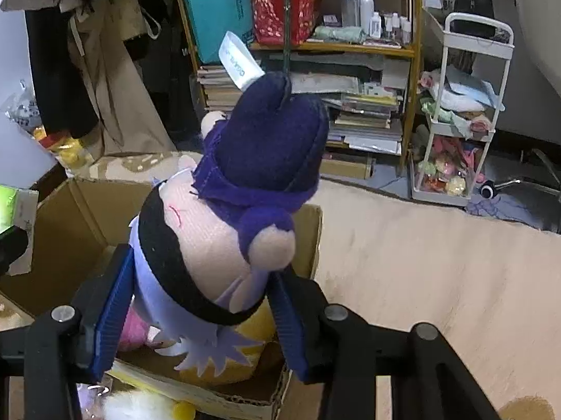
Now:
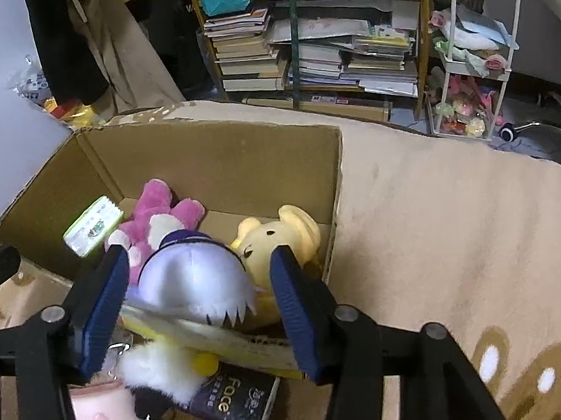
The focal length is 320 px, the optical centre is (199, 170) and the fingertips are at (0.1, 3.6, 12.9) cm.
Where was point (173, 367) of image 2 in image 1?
[154, 415]
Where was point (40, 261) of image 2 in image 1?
[19, 299]
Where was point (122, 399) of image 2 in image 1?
out of view
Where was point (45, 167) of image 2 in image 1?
[38, 211]
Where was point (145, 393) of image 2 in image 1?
out of view
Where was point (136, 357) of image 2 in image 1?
[119, 403]
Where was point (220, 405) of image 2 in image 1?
out of view
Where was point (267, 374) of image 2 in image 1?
out of view
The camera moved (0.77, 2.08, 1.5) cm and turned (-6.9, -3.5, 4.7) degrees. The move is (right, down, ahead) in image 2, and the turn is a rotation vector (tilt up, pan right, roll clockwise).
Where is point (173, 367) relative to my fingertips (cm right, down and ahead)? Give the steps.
In image 1: (154, 415)
Lens distortion: too large to triangulate
Estimated depth ≈ 17.2 cm
Right of the camera ≈ -1.6 cm
Down from the camera ≈ 12.3 cm
From the fingertips = (right, down, depth) − fingertips = (-1.6, 12.3, 17.2) − (0.1, 3.6, 12.9) = (-1.7, 8.7, 4.3) cm
Is that point where the fingertips would close? no
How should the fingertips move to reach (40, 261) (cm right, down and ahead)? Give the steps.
In image 1: (19, 299)
Lens distortion: too large to triangulate
Estimated depth ≈ 26.0 cm
Right of the camera ≈ -14.7 cm
Down from the camera ≈ 8.4 cm
From the fingertips = (right, down, depth) − fingertips = (-14.7, 8.4, 26.0) − (0.1, 3.6, 12.9) = (-14.8, 4.8, 13.1) cm
Is that point where the fingertips would close? no
